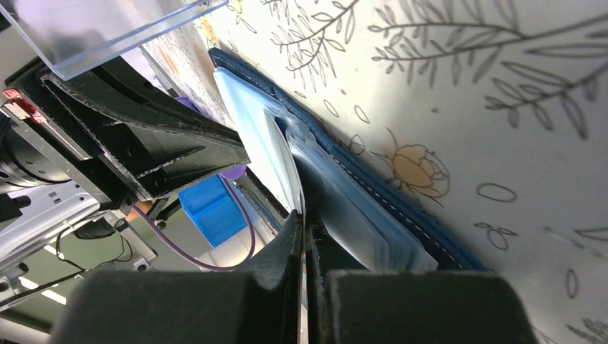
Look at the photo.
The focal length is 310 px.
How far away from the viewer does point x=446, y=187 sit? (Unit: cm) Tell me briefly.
The camera sees point x=446, y=187 at a depth of 7.4 cm.
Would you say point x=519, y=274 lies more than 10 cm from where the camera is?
No.
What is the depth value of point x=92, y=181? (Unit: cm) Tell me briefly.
The camera's distance to point x=92, y=181 comes out to 19.0 cm.
